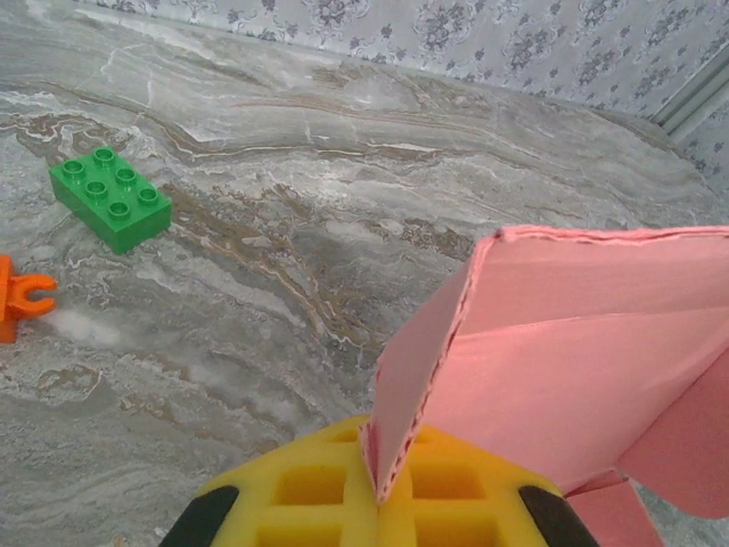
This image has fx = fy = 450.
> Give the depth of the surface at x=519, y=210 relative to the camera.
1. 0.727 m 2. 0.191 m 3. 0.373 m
3
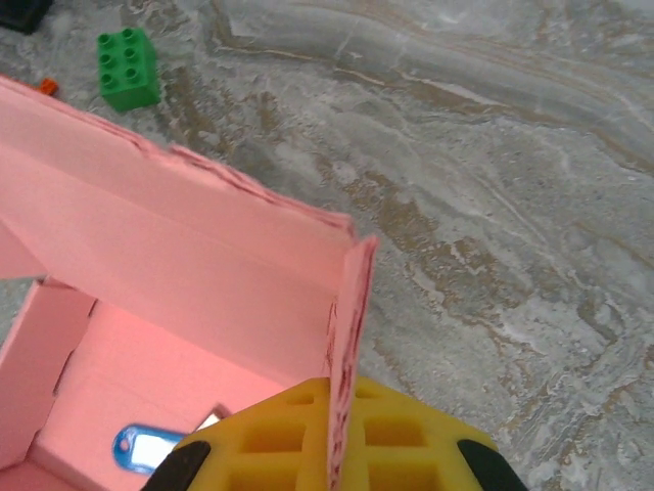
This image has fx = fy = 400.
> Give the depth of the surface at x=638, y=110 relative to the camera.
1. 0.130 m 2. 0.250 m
2
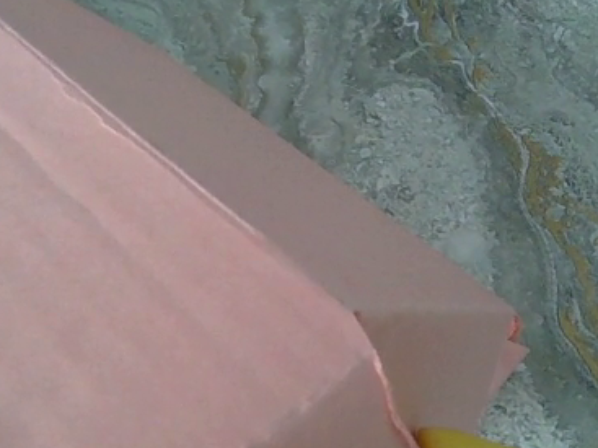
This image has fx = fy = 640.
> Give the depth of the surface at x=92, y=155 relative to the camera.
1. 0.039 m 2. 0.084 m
2
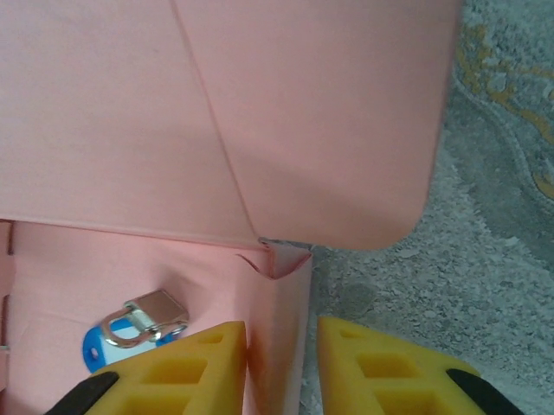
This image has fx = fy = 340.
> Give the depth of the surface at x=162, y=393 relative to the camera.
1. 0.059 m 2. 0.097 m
1
